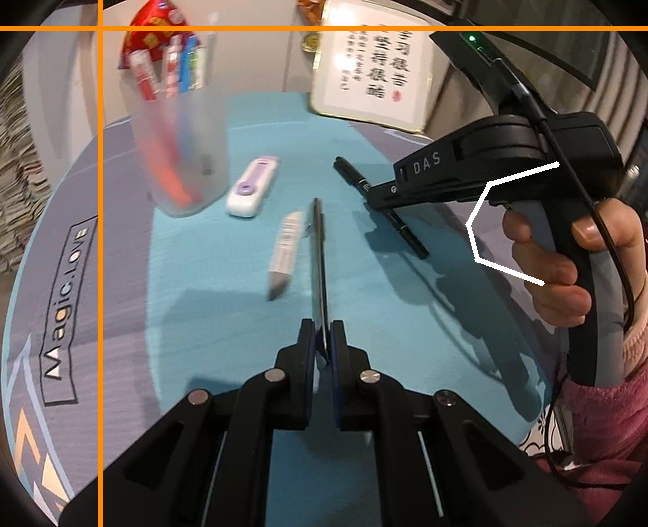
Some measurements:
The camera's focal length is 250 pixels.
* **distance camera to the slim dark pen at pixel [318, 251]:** 0.160 metres
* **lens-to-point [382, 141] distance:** 0.306 metres
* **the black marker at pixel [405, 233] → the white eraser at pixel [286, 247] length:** 0.094 metres
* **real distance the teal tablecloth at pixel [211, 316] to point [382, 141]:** 0.304 metres
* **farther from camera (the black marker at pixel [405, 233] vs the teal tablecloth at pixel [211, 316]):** the black marker
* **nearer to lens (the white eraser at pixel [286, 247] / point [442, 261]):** the white eraser at pixel [286, 247]
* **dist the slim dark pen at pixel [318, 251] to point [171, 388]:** 0.120 metres
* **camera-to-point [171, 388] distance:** 0.096 metres
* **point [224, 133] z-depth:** 0.155 metres
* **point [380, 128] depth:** 0.337 metres
